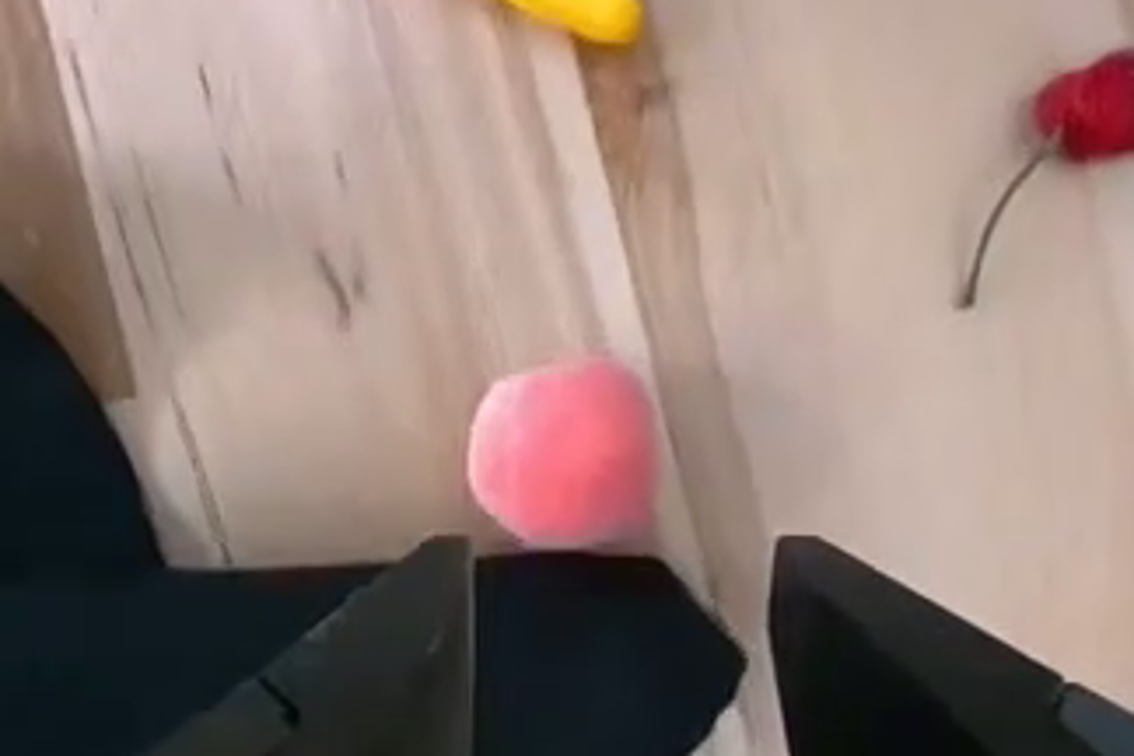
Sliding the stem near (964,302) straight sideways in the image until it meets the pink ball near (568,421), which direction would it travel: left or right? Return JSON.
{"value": "left"}

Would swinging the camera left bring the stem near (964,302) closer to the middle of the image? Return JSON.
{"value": "no"}

